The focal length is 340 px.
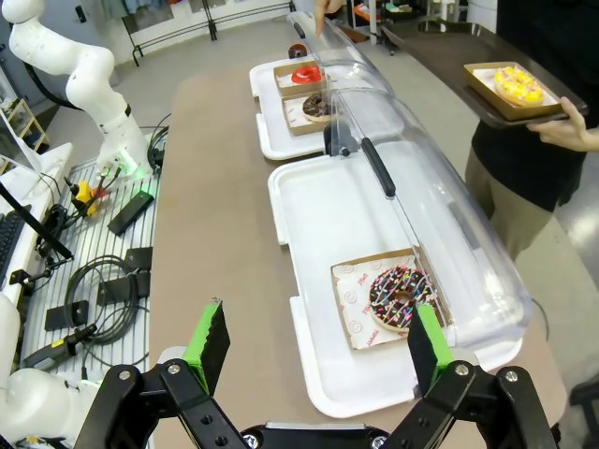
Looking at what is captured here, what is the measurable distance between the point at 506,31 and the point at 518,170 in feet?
0.956

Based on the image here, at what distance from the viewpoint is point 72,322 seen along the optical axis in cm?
66.8

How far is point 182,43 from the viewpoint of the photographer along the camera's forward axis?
3.129m

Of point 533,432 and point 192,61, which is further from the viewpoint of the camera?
point 192,61

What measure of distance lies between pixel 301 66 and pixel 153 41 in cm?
299.6

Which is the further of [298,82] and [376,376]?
[298,82]

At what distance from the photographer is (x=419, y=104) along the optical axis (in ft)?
7.036

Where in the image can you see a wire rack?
[118,229]

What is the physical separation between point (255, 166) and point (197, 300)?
0.307 m

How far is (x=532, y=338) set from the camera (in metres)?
0.403

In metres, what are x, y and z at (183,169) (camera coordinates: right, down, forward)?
(-0.263, -0.138, 0.731)

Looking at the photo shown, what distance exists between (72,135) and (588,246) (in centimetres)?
386.6

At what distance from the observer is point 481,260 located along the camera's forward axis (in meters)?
0.316

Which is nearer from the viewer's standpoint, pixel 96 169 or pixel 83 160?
pixel 96 169

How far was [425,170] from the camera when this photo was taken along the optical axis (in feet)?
1.273

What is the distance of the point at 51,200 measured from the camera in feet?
3.007

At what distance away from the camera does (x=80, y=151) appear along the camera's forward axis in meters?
2.272

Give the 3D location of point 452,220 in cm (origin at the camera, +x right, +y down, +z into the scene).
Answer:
(16.3, -1.2, 34.3)
